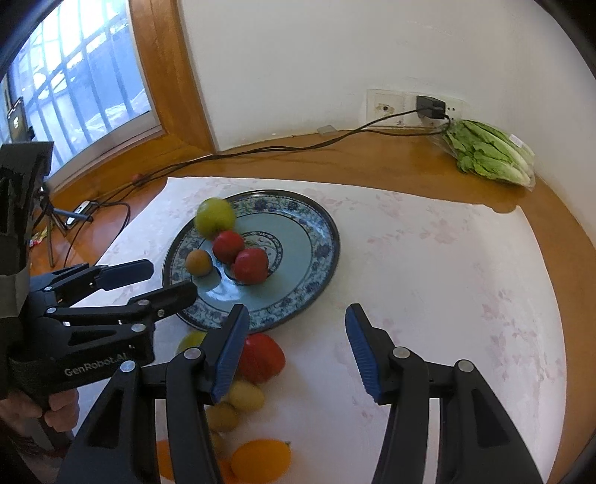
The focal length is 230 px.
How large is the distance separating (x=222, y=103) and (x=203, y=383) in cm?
46.8

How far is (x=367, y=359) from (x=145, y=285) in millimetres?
240

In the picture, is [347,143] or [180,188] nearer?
[180,188]

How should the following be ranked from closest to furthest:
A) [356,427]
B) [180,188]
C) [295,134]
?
[356,427] → [180,188] → [295,134]

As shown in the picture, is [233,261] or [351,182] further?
[351,182]

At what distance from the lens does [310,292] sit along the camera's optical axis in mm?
177

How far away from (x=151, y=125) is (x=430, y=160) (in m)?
0.63

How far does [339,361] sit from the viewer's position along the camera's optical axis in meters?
0.15

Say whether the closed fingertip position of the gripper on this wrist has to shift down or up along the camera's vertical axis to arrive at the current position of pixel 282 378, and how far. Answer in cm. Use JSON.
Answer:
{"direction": "down", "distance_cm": 5.6}

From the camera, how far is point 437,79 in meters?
0.34

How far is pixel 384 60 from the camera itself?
328mm

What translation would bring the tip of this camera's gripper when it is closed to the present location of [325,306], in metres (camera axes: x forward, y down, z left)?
(0.054, 0.009, -0.019)

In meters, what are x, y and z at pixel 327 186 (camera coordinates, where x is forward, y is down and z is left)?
(0.295, -0.083, -0.035)

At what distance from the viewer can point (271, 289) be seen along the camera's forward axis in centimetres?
19.3

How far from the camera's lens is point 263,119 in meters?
0.41

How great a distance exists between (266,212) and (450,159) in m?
0.35

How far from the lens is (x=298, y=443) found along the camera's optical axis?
0.11 metres

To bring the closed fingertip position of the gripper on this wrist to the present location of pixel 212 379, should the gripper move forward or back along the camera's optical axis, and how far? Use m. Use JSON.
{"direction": "back", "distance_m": 0.064}

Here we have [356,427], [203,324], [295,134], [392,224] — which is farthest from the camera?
[295,134]

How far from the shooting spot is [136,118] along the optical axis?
0.41 metres

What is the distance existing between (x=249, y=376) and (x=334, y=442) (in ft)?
0.24

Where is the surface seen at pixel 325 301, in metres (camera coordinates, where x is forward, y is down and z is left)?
(0.186, 0.042, -0.020)

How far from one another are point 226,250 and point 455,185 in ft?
1.08

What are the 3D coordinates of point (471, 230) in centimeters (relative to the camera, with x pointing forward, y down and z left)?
(21.2, -2.2, -19.7)

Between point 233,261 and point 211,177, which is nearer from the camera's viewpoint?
point 233,261

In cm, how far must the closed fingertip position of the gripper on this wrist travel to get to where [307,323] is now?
5.0

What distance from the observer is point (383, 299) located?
0.18 m
